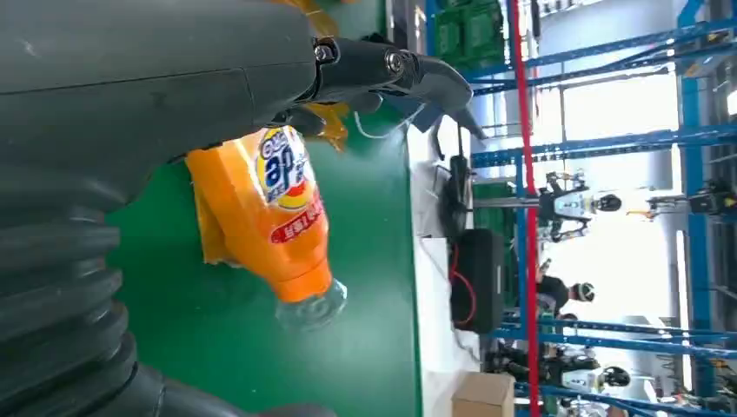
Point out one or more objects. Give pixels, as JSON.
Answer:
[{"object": "orange bottle", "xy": [260, 216]}]

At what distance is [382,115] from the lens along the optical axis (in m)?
0.619

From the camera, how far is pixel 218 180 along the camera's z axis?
0.891 feet

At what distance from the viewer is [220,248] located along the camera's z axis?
0.298 metres

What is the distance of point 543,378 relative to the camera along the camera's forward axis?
3405 millimetres
